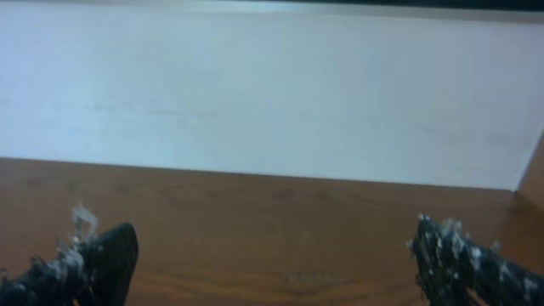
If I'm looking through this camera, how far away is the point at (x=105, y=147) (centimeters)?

Depth: 65.5 cm.

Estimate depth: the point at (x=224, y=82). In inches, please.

Somewhere near 23.0 in.

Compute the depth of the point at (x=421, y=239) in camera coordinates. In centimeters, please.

Roughly 9.1 cm.

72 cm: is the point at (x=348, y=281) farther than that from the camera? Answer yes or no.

no

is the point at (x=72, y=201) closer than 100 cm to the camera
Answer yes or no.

yes

